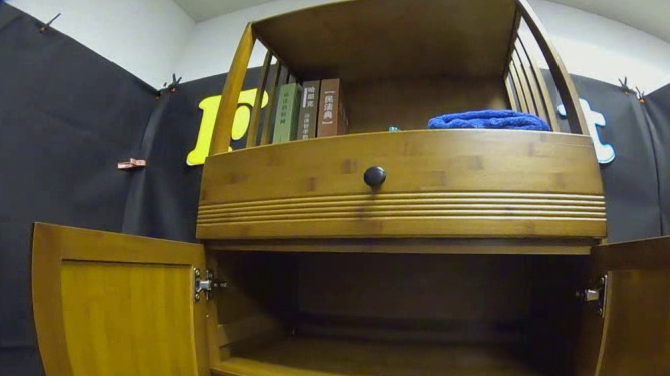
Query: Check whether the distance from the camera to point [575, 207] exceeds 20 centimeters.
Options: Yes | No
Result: Yes
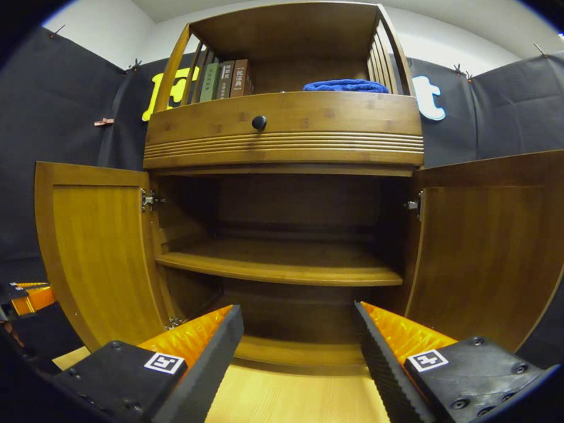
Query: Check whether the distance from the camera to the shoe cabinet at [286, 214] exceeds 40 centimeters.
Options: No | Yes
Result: Yes
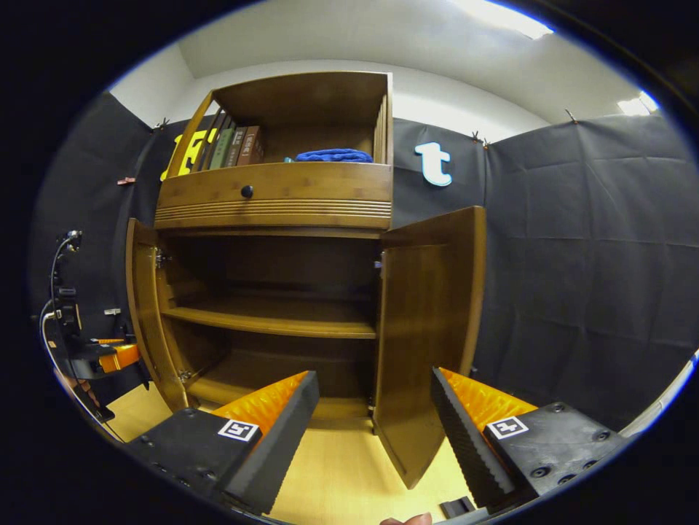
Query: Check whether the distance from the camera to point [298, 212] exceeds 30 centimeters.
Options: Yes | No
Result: Yes
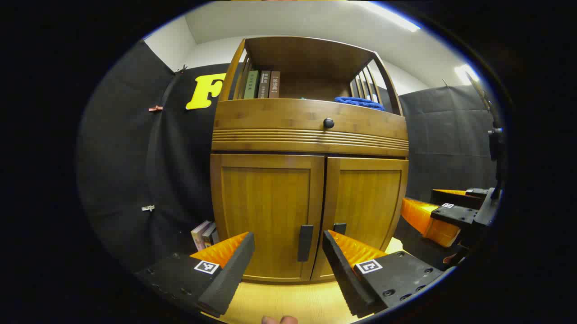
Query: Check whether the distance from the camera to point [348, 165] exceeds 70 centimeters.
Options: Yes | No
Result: No
